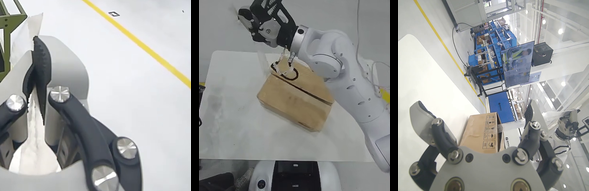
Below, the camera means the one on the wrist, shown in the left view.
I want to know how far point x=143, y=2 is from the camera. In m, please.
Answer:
2.774 m
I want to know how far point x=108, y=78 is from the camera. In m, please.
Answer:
1.635 m
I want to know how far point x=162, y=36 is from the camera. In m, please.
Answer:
2.263 m
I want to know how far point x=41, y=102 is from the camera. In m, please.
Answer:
0.111 m
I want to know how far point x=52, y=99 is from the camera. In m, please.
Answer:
0.086 m
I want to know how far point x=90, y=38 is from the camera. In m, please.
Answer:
1.920 m
